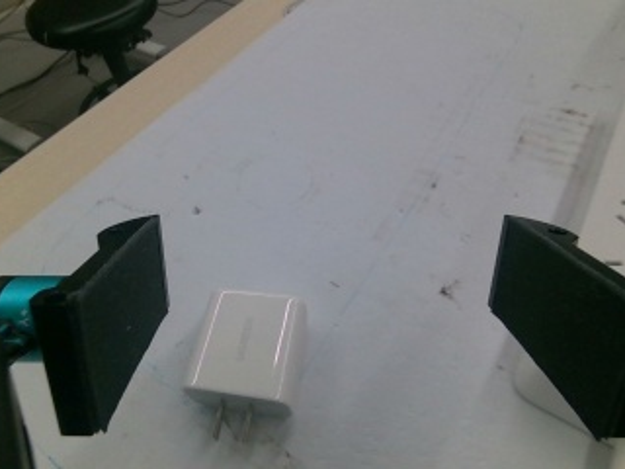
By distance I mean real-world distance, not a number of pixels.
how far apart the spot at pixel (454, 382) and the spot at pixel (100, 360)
About 16.6 cm.

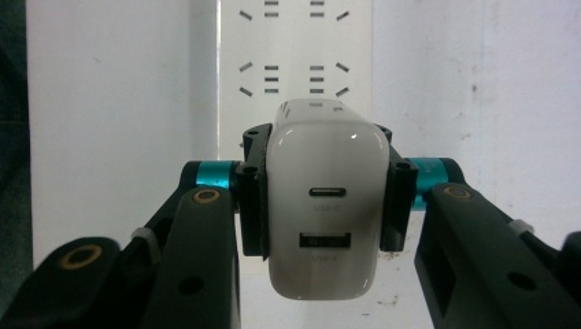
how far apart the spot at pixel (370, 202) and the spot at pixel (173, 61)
About 16.4 cm.

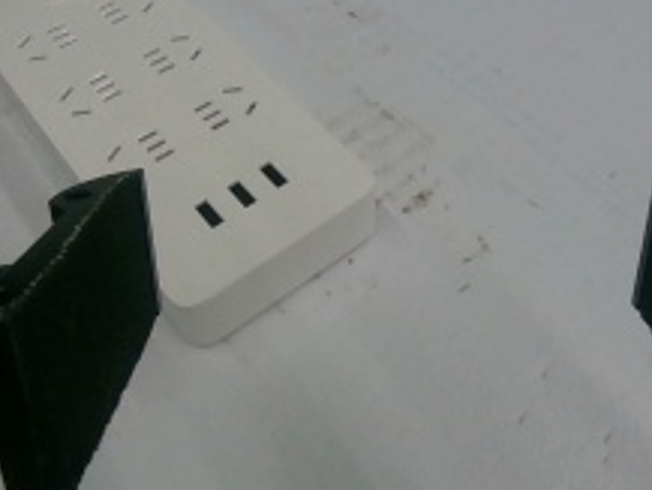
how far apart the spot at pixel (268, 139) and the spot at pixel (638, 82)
About 18.1 cm.

